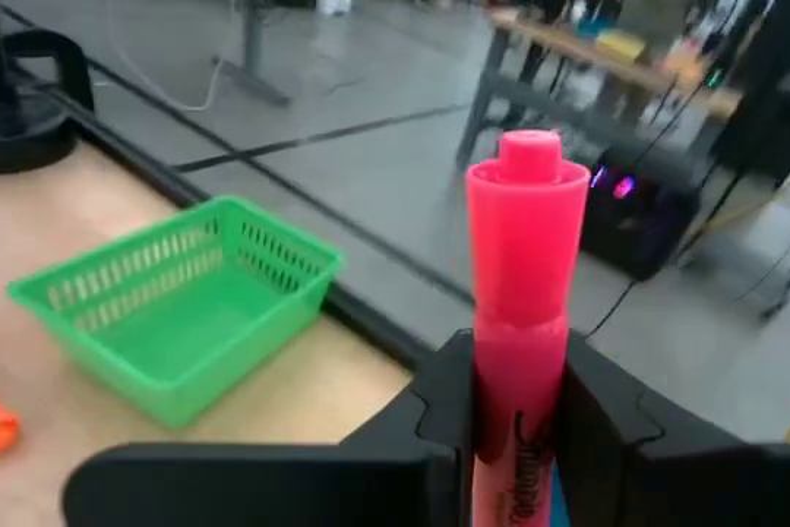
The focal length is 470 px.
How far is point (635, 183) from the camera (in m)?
2.14
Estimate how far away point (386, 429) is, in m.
0.06
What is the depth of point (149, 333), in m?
0.31
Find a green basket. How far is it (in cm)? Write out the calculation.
Pixel: (168, 308)
Edge pixels: (140, 232), (251, 368)
Span in the image = √((251 - 140)² + (368 - 232)²) = 176 px
Real span ≈ 11.4 cm
Distance from the camera = focal length × real span / span in the image = 470 × 11.4 / 176 = 30.4 cm
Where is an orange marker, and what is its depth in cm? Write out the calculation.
Pixel: (3, 419)
Edge pixels: (3, 409), (3, 450)
Span in the image = 450 - 409 = 41 px
Real span ≈ 2.0 cm
Distance from the camera = focal length × real span / span in the image = 470 × 2.0 / 41 = 22.9 cm
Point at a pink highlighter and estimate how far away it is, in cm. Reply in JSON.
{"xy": [525, 185], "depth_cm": 6.9}
